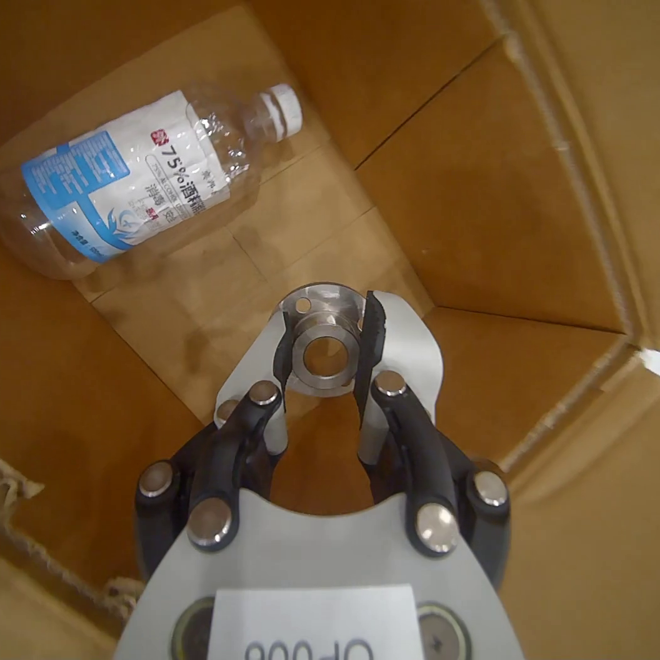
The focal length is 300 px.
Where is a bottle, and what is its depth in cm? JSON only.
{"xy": [95, 195], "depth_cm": 14.8}
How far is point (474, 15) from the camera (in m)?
0.100
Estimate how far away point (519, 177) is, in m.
0.131
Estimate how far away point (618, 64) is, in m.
0.084
